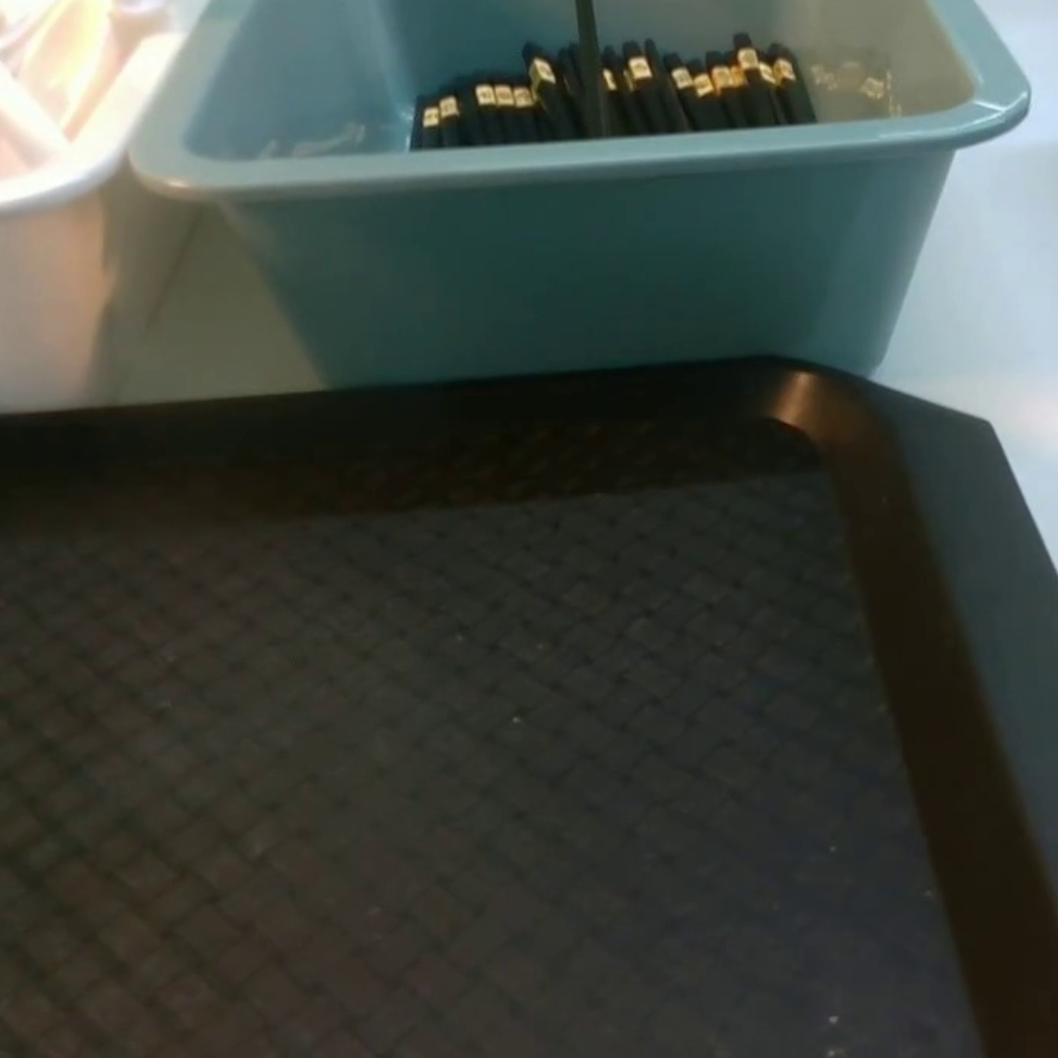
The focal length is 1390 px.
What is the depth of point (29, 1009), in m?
0.254
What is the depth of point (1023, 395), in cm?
42.1
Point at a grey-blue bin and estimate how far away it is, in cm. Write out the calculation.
Location: (702, 246)
Endpoints: (135, 168), (948, 168)
Apparent span = 948 − 135 = 813 px
True span ≈ 20.0 cm
Depth = focal length × true span ÷ apparent span = 1390 × 20.0 ÷ 813 = 34.2 cm
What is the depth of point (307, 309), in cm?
37.2
